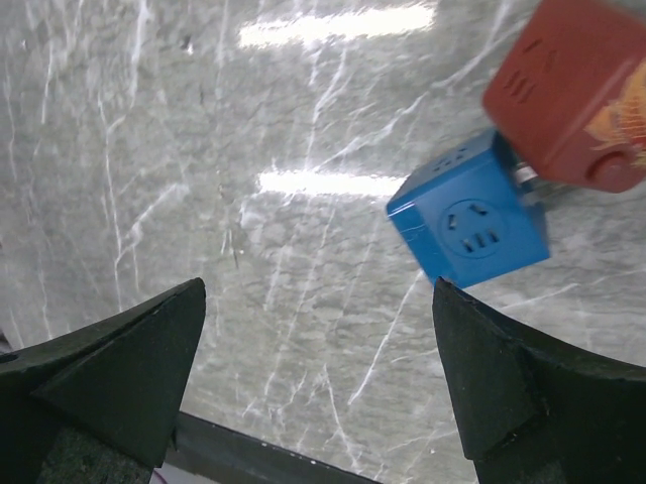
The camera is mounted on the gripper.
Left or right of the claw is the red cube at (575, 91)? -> right
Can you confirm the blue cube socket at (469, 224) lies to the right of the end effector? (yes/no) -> yes
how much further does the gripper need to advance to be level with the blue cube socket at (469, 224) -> approx. 4.5 cm
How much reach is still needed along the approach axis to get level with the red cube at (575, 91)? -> approx. 4.8 cm
